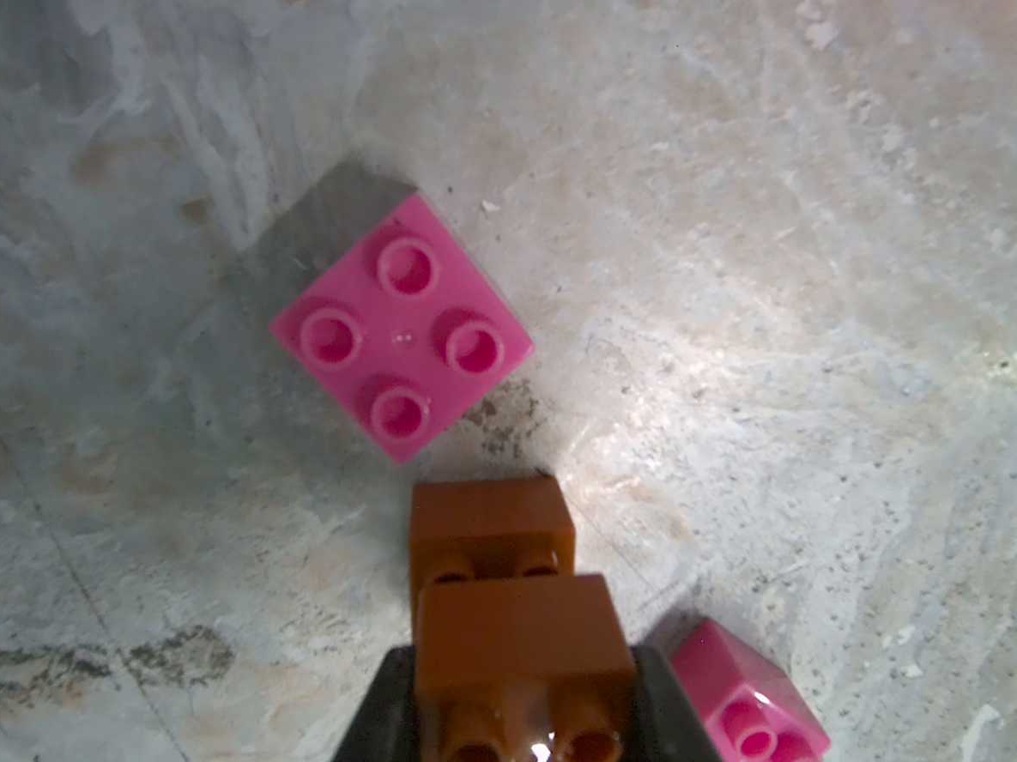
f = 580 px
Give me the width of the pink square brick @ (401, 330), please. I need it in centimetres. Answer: 3.1 centimetres
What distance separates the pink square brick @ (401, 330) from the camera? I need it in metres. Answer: 0.095 metres
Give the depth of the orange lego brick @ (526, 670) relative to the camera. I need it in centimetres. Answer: 7.9 centimetres
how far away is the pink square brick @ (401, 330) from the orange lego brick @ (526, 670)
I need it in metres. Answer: 0.051 metres
